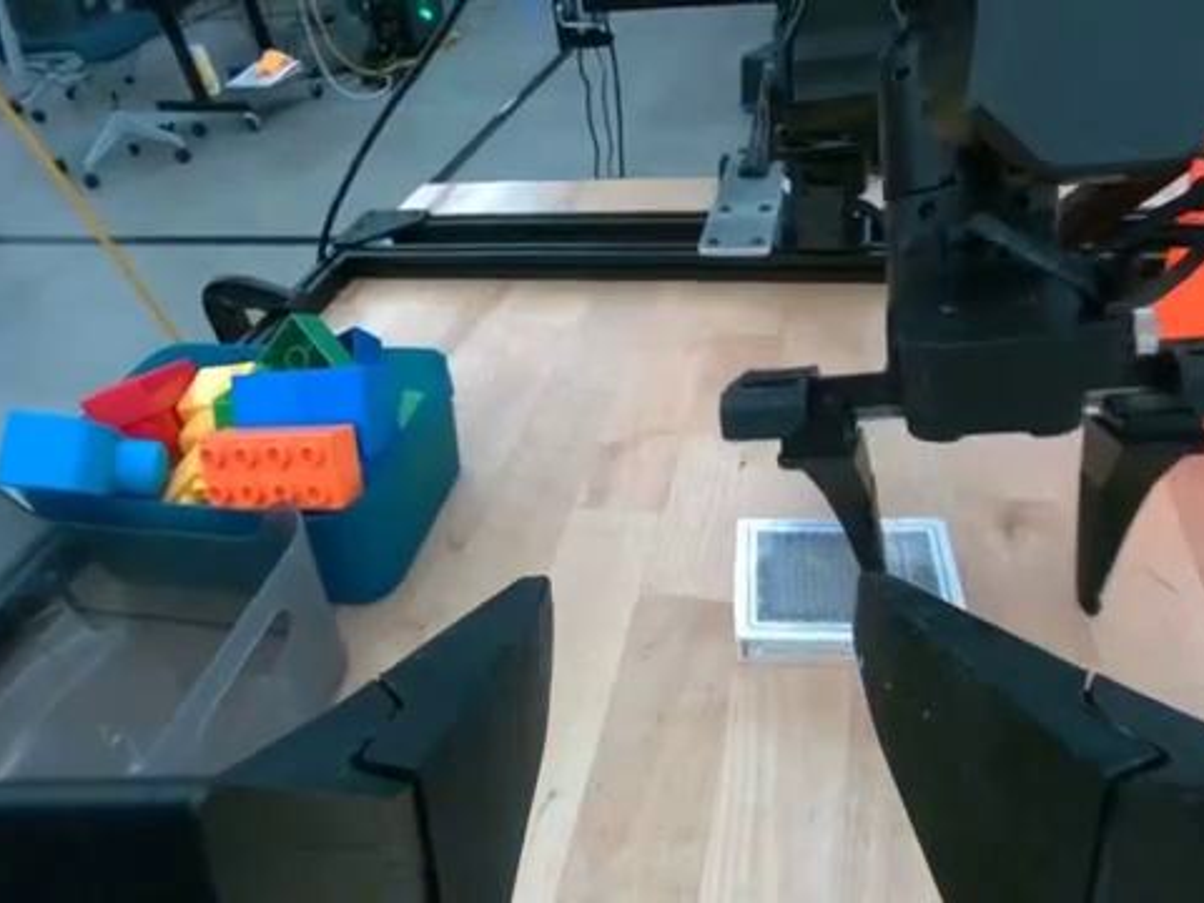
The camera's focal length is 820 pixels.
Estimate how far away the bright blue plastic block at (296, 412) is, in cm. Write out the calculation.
True span ~ 6.7 cm
Edges: (234, 412), (397, 412)
Span in pixels = 397 - 234 = 163 px
Depth = focal length * true span / span in pixels = 820 * 6.7 / 163 = 33.7 cm
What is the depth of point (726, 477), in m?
0.419
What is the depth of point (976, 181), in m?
0.256
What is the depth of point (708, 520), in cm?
39.9
